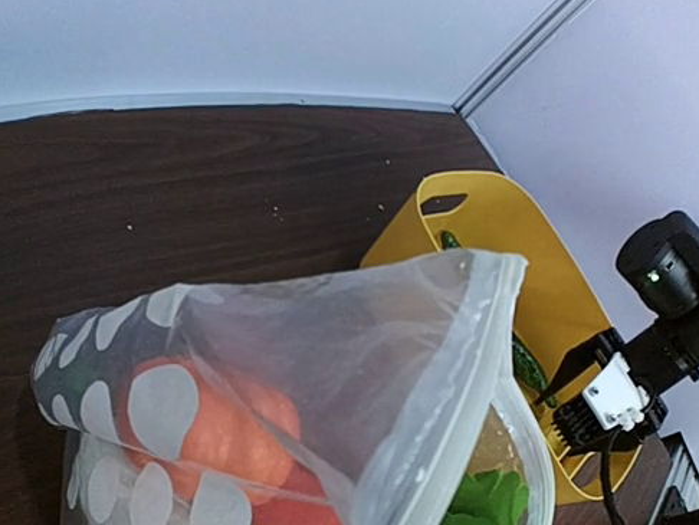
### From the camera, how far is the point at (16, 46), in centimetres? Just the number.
31.9

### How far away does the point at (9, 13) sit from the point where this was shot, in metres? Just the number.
0.290

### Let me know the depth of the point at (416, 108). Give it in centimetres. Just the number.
74.9

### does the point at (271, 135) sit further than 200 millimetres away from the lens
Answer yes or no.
Yes

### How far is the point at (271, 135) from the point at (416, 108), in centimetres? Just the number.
32.7

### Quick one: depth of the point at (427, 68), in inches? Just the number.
27.3

